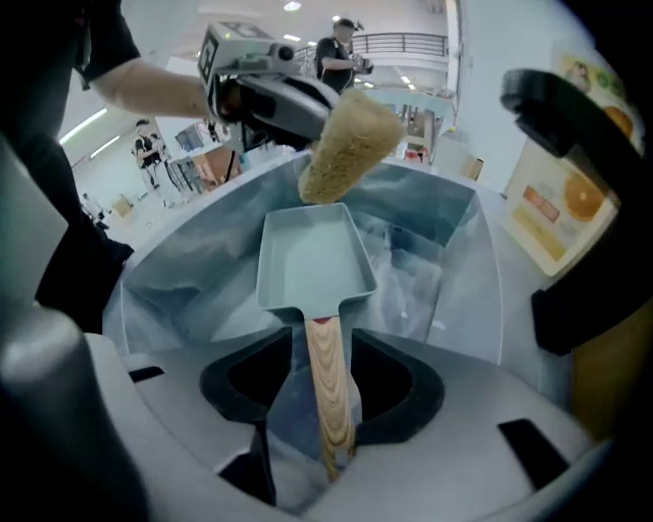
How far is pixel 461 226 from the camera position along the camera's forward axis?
0.208 m

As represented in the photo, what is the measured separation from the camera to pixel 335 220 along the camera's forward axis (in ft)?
1.027

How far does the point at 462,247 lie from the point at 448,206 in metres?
0.085

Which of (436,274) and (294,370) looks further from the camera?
(436,274)

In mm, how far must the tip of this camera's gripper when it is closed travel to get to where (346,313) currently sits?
111

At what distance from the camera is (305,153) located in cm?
30.8

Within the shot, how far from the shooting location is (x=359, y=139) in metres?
0.068

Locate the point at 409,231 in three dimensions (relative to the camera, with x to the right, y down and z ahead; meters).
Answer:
(0.184, -0.052, 0.303)

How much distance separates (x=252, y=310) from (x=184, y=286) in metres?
0.124

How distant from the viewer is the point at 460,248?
0.189 meters

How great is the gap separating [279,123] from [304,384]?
0.879 ft

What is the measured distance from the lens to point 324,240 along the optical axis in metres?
0.289

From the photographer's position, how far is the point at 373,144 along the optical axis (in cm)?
7.0

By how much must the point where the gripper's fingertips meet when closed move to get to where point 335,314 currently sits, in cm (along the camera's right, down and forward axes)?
(2.0, 1.3, 6.2)

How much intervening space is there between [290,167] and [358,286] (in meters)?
0.265

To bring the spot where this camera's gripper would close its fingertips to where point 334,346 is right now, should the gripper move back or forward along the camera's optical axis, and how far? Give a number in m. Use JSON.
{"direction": "forward", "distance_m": 0.034}

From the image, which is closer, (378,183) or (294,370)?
(294,370)

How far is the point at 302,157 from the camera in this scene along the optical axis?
302 millimetres

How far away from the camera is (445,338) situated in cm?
12.6

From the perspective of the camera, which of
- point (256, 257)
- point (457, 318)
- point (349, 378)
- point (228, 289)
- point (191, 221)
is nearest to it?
point (457, 318)

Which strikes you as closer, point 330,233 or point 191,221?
point 191,221

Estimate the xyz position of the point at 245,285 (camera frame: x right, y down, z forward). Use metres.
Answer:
(-0.129, 0.049, 0.237)

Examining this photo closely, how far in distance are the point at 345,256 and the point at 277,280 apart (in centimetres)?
12.1

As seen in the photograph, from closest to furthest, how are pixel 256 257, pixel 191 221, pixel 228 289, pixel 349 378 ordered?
pixel 349 378, pixel 191 221, pixel 228 289, pixel 256 257

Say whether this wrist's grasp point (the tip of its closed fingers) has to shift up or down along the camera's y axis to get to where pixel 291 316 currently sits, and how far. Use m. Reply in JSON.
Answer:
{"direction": "down", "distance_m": 0.032}

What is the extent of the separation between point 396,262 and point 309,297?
161mm

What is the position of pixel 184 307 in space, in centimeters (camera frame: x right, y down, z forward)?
(-24.1, 8.9, 20.6)
